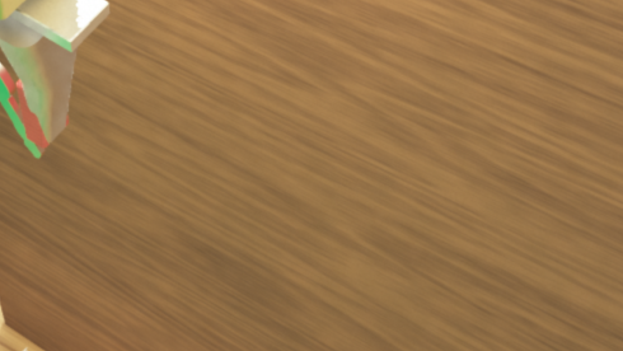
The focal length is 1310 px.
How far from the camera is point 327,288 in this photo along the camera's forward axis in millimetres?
594

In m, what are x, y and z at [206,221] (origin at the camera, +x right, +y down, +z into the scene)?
(-0.050, 0.022, 0.626)

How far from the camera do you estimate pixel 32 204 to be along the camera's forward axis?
0.732m

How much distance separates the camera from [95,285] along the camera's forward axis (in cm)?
74.1

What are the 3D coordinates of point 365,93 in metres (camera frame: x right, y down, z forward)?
(0.021, -0.031, 0.500)

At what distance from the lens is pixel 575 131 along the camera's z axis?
0.444 meters

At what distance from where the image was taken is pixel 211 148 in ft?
1.925

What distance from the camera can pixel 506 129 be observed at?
464 mm

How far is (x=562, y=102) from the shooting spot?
1.444ft

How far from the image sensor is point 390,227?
53.9cm
